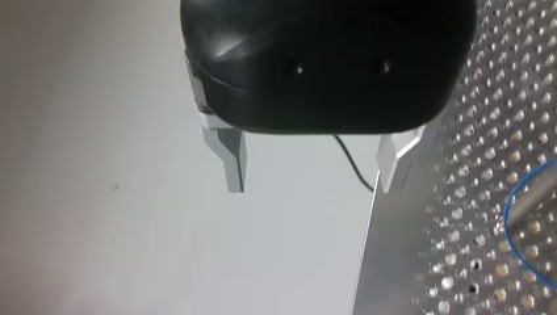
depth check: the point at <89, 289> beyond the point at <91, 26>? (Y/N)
N.

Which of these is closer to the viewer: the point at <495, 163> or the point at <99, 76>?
The point at <495, 163>.

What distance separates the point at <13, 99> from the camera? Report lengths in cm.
154.5 cm.

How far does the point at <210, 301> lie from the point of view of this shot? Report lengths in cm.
106.5 cm.

